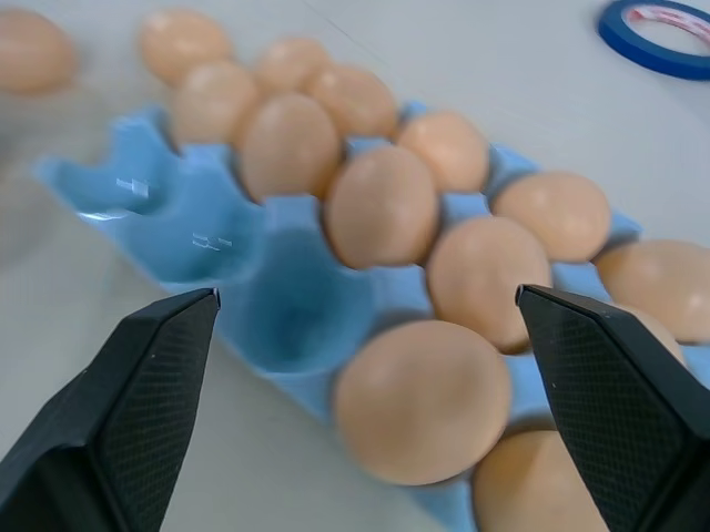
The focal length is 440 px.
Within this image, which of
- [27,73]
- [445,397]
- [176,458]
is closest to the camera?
[176,458]

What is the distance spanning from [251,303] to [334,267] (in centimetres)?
3.1

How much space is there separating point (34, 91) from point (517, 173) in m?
0.247

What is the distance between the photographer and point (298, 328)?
5.97 inches

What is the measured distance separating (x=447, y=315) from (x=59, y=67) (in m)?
0.237

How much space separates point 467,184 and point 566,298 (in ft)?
0.330

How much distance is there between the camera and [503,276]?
14.1cm

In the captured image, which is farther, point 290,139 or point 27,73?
point 27,73

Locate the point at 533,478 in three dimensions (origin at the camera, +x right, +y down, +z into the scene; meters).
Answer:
(0.048, 0.056, 0.114)

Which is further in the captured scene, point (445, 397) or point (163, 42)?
point (163, 42)

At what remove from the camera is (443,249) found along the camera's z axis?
0.495 feet

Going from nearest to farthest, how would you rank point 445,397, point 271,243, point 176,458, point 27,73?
point 176,458 → point 445,397 → point 271,243 → point 27,73

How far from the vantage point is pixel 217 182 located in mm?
170

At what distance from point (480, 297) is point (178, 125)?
147 millimetres

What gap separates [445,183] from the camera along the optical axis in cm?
17.2

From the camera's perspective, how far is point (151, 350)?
67 mm

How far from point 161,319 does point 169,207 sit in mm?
117

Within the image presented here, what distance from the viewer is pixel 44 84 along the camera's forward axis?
22.6 centimetres

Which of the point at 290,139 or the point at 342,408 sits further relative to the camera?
the point at 290,139

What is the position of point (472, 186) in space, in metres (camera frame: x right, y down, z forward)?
(0.050, -0.032, 0.180)

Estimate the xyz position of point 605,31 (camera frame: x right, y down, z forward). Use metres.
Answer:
(0.203, -0.186, 0.344)

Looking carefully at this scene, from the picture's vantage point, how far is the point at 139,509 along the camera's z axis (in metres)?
0.063

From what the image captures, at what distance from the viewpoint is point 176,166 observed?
18.6 centimetres
